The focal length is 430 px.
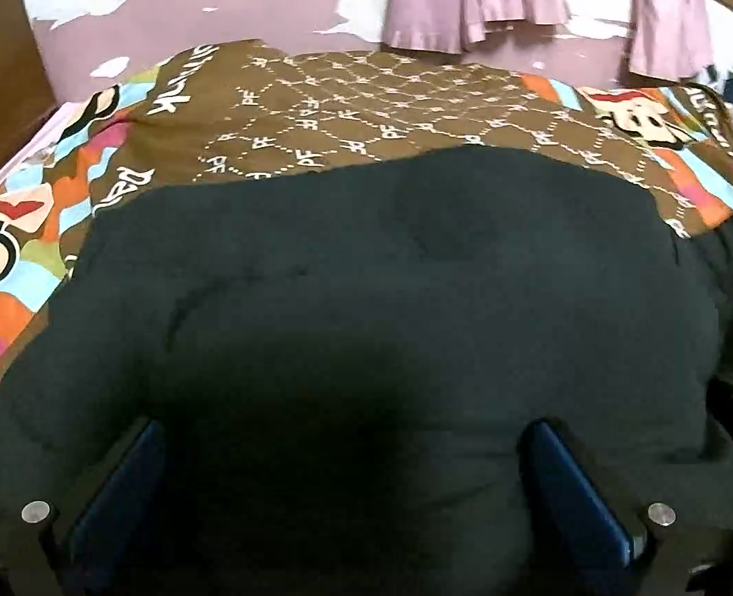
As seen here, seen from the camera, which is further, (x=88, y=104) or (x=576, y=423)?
(x=88, y=104)

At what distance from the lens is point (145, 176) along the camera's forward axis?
49.9 centimetres

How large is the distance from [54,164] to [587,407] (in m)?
0.789

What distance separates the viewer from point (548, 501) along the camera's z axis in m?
0.094

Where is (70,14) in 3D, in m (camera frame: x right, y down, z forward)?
(-0.785, -0.773, 0.747)

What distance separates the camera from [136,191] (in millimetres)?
469

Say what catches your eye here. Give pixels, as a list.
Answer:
- bed (342,109)
- dark garment (376,318)

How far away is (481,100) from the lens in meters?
0.653

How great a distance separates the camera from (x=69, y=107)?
87.2cm

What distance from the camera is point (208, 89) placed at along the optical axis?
25.41 inches

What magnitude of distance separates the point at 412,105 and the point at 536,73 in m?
0.620

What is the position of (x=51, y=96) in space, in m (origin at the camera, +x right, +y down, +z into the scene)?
(-0.870, -0.570, 0.850)

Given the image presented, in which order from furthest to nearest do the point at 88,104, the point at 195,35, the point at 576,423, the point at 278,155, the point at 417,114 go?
1. the point at 195,35
2. the point at 88,104
3. the point at 417,114
4. the point at 278,155
5. the point at 576,423

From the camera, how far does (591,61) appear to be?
1.009 m

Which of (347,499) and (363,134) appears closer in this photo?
(347,499)

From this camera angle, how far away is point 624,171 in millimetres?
466

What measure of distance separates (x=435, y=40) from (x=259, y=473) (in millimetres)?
1080

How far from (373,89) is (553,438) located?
80.2 centimetres
